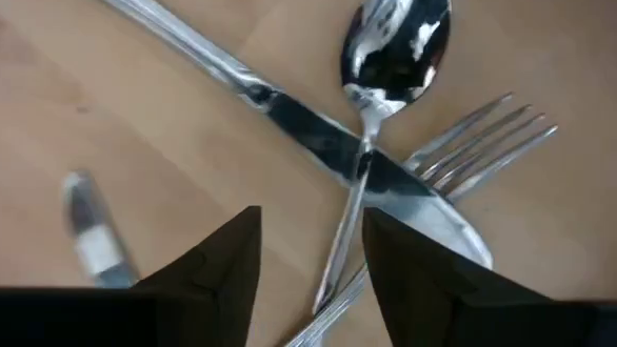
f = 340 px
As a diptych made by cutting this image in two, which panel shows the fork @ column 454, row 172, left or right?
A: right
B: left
A: right

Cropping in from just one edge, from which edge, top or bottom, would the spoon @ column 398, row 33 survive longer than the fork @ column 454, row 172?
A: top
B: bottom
B: bottom

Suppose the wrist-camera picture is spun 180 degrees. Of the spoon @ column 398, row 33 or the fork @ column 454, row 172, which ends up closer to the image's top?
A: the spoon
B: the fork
B: the fork

